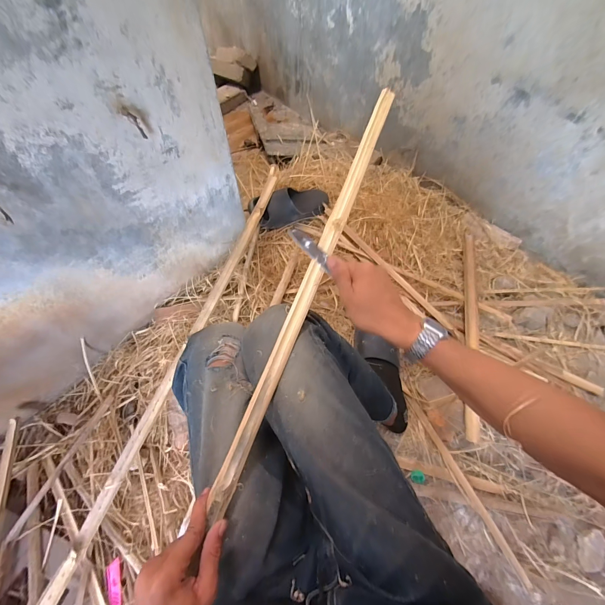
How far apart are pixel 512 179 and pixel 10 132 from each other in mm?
1223

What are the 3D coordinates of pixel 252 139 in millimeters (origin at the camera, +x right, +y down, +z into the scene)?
(-225, -730, 1329)

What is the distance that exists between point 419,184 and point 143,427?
1.210m

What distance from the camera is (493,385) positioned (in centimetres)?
32.0

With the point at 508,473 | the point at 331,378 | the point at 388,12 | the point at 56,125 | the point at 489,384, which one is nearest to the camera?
the point at 489,384

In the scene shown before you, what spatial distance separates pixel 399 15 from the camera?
910 millimetres

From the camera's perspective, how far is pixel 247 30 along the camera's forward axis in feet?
4.575

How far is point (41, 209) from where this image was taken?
1.701 feet

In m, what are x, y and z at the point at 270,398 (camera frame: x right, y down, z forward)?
(-0.042, 0.125, 0.385)

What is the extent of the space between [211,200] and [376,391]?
2.033 feet

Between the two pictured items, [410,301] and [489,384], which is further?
[410,301]

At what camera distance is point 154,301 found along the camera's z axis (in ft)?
2.863

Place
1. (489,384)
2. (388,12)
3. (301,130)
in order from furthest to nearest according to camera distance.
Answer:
(301,130) → (388,12) → (489,384)

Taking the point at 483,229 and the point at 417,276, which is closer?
the point at 417,276

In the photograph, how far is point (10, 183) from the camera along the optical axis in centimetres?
46.3

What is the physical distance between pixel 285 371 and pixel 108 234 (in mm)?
519

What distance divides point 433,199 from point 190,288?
92.9 centimetres

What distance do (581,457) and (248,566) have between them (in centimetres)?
37.8

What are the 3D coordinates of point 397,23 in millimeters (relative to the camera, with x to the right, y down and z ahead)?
(298, -871, 926)

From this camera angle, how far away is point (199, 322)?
80.0cm

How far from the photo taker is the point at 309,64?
4.061 feet

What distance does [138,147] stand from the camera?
22.22 inches

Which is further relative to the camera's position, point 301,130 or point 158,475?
point 301,130
